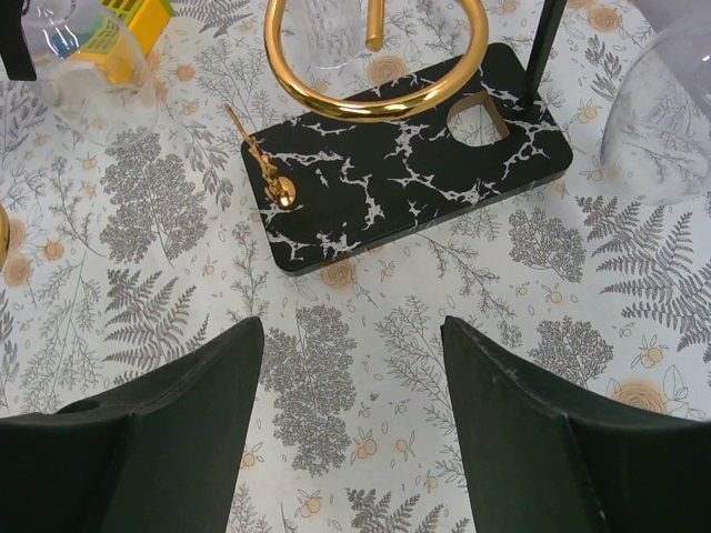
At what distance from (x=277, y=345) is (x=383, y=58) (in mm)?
294

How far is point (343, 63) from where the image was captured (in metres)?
0.43

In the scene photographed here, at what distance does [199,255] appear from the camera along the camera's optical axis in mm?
393

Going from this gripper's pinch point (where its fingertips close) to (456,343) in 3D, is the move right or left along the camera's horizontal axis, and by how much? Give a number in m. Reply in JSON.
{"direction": "right", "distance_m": 0.031}

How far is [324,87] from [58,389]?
367 millimetres

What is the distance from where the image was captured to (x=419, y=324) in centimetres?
35.4

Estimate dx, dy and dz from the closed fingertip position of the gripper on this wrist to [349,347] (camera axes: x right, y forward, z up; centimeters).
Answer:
(-0.4, 20.6, -4.2)

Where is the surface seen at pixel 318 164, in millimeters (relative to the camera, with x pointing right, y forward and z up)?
(-33, 381, 93)

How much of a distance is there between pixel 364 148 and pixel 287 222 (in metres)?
0.09

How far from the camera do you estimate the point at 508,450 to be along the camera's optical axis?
8.5 centimetres

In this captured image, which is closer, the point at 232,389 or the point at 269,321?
the point at 232,389

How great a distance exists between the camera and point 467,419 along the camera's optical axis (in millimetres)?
117

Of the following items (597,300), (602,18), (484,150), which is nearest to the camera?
(597,300)

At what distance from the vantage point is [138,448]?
65 mm

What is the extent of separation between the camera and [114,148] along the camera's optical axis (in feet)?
1.43

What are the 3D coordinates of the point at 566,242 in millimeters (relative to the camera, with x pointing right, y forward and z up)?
(173, 358, 24)

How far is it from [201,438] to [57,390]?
1.210ft

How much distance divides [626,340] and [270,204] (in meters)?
0.30

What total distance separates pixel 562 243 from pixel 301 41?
31.9cm

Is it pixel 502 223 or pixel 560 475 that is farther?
pixel 502 223

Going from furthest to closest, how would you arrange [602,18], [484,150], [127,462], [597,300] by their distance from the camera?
[602,18] → [484,150] → [597,300] → [127,462]

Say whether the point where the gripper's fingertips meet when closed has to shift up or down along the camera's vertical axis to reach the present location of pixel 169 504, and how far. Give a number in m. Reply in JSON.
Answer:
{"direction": "down", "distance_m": 0.022}

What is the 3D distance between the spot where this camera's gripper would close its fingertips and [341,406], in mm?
213

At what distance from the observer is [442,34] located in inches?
16.80

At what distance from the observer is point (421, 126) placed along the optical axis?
0.38 meters

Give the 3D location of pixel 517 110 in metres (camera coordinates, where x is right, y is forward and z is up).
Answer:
(0.139, 0.373, 0.138)

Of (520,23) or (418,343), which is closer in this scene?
(418,343)
